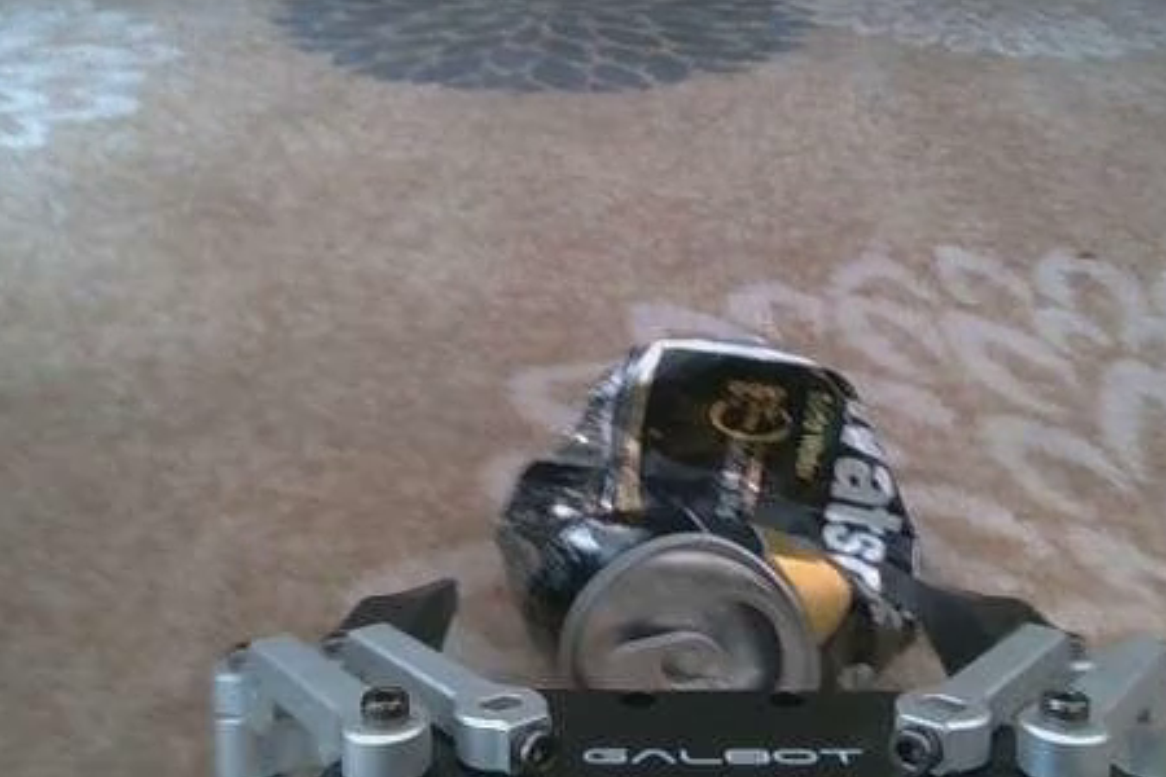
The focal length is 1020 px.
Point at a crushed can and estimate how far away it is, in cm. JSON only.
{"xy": [682, 594], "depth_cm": 19.7}
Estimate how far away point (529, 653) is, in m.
0.23
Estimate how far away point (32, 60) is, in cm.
58.8
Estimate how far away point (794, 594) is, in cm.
20.0
